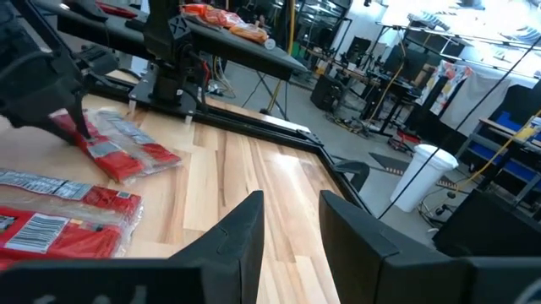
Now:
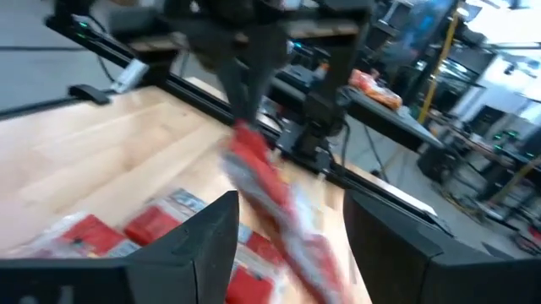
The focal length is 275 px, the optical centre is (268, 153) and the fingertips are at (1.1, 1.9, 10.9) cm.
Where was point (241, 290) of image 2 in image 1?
[69, 246]
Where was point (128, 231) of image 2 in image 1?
out of view
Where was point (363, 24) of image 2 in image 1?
out of view
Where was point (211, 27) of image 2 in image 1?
out of view
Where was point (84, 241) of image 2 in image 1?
out of view
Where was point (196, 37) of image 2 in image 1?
out of view
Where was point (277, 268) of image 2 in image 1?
[128, 214]
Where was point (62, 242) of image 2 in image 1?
out of view
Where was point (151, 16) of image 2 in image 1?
out of view
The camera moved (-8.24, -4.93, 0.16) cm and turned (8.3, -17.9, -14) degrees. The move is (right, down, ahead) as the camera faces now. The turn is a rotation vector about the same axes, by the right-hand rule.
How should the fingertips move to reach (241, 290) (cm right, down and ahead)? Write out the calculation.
Match in image 1: (69, 246)
Lens distortion: small
Without the rotation = (69, 246) rotated by (-8.3, 17.9, 14) degrees = (155, 237)
Parallax in x = 155 - 241 = -86 px
Pixels from centre = 155 - 268 = -113 px
Depth = (focal length · move right - pixels from centre · move ahead) / parallax = (275 · (-8.24) - (-113) · 0.16) / (-86) = (-2266 - (-18.08)) / (-86) = -2247.92 / (-86) = 26.1 cm
Right of the camera = (x - centre x) · depth / focal length = (241 - 268) · 26.1 / 275 = -2.6 cm
Down from the camera = (y - centre y) · depth / focal length = (290 - 153) · 26.1 / 275 = 13.0 cm
Offset = (right, down, depth) - fingertips = (-2.6, 13.0, 26.1) - (1.1, 1.9, 10.9) = (-3.7, 11.1, 15.2) cm
Between the fingers? no
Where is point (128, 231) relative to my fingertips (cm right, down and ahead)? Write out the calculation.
Match in image 1: out of view, so can't triangulate
Depth by eye ≈ 26.4 cm
Right of the camera ≈ -13.6 cm
Down from the camera ≈ 7.6 cm
Offset = (right, down, depth) - fingertips = (-13.6, 7.6, 26.4) - (1.1, 1.9, 10.9) = (-14.7, 5.7, 15.5) cm
Between the fingers? no
